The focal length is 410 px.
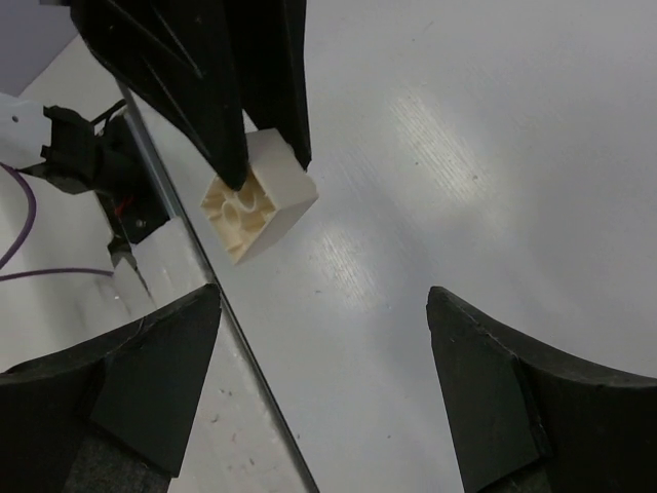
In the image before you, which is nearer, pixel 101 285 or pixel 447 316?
pixel 447 316

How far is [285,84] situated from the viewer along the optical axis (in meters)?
0.147

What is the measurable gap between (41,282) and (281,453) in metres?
0.495

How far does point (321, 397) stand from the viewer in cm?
44.2

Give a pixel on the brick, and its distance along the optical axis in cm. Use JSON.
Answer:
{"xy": [257, 195], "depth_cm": 14.6}

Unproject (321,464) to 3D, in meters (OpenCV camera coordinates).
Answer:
(-0.016, 0.238, 0.433)

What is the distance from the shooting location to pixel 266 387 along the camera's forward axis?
1.549ft

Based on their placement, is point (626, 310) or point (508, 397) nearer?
point (508, 397)

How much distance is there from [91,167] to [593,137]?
0.554m

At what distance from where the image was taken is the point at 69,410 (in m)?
0.068

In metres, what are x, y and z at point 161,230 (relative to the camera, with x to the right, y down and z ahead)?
(-0.238, -0.019, 0.546)

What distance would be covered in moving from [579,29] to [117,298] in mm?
659

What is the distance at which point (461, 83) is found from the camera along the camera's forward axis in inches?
16.93

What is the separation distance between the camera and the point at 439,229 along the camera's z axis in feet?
1.376

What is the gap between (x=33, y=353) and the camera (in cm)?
63.4

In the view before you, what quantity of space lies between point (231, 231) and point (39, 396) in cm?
10.8

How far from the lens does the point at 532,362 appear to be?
78mm

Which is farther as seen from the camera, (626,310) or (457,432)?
(626,310)
